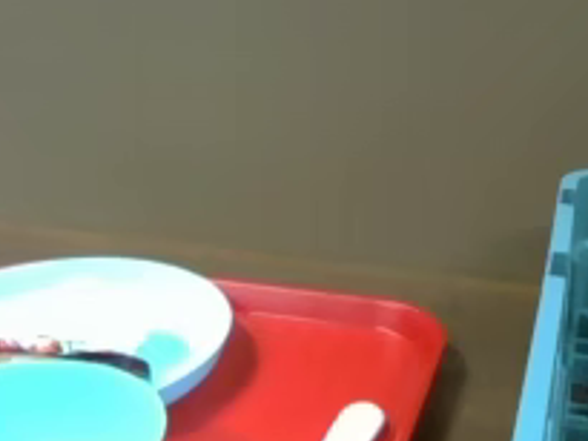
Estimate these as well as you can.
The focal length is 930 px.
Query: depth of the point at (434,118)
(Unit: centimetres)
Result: ~60.4cm
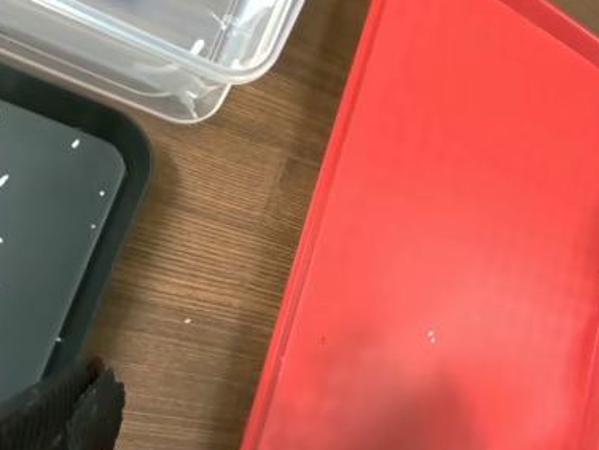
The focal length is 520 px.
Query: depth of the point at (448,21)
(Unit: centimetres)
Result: ~35.5cm
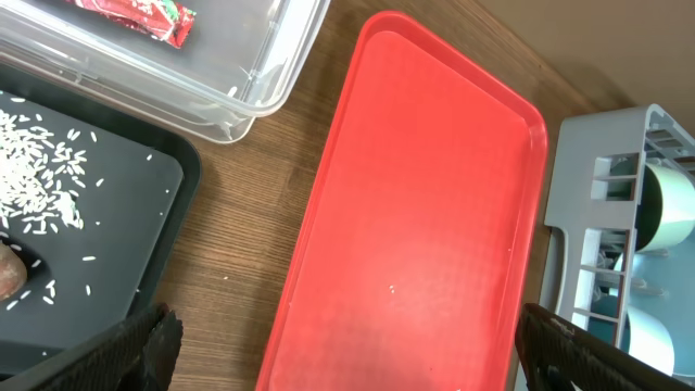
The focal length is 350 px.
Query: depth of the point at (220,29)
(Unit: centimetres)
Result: ~28.7cm
